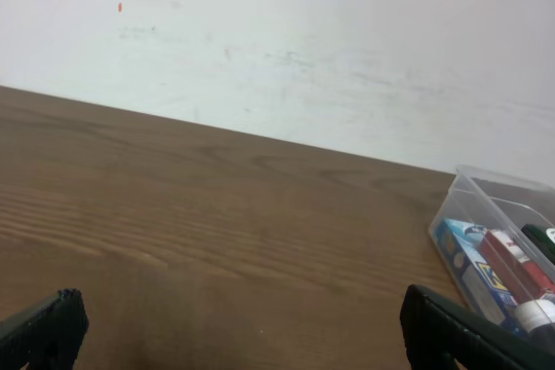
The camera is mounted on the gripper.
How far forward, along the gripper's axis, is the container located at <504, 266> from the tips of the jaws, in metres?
~0.198m
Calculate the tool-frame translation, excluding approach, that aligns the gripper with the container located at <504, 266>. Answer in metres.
right 0.275m, then down 0.152m
